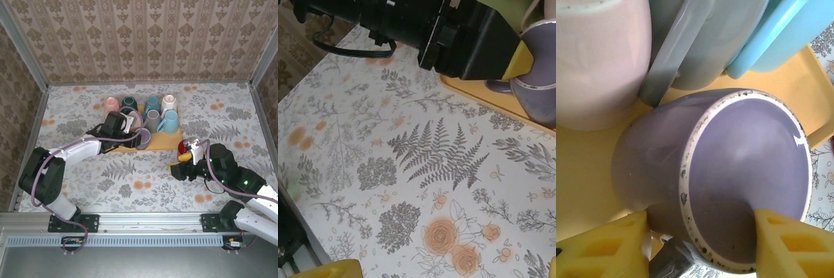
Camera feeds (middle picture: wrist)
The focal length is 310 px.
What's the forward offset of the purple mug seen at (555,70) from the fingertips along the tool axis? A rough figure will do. Depth-wise, along the approach, the purple mug seen at (555,70) lies in front of the fingers by 22 cm.
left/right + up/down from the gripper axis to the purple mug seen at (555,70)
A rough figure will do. The alignment correction needed for the purple mug seen at (555,70) in the gripper's own frame is 10 cm right and 2 cm up.
